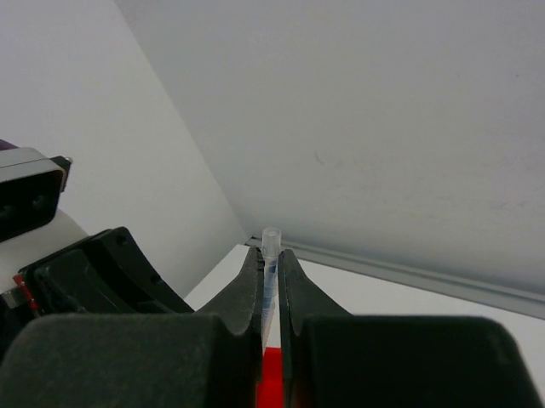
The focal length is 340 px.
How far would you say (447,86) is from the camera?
40.4cm

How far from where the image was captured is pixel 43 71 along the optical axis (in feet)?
2.08

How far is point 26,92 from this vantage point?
618 millimetres

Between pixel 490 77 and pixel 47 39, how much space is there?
74.8 cm

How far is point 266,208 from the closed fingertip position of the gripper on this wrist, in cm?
70.0

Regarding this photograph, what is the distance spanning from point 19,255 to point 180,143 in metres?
0.71

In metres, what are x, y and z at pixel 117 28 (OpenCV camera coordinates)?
(-0.347, -0.388, 0.721)

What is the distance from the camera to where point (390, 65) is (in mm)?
433

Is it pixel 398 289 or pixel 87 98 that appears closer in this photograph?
pixel 398 289

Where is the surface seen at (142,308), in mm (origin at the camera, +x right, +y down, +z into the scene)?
(-77, 59, 192)

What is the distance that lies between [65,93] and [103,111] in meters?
0.08

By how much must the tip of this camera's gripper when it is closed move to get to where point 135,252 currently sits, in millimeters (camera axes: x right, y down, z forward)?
(-85, 5, 57)

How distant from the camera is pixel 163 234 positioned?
83.8 centimetres

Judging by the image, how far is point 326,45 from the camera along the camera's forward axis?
472mm

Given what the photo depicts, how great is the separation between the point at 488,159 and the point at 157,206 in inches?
27.27

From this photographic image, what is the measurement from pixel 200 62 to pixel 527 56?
1.779 feet

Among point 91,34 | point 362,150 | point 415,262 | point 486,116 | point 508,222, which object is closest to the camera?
point 486,116

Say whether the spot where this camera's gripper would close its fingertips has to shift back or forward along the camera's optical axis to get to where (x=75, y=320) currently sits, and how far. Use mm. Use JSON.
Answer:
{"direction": "back", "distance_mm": 114}

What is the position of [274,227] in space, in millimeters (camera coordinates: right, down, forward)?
(-5, 55, 878)

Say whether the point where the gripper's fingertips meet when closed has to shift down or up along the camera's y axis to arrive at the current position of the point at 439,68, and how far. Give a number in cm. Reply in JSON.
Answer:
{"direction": "up", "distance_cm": 18.9}

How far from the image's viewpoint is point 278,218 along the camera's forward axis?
2.742 feet

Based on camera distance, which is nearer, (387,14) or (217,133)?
(387,14)

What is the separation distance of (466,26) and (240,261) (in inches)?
24.86

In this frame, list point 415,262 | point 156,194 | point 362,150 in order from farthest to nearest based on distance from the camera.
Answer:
point 156,194
point 415,262
point 362,150

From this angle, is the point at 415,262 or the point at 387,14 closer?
the point at 387,14

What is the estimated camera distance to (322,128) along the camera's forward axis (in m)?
0.57

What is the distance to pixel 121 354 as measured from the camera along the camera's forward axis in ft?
0.10
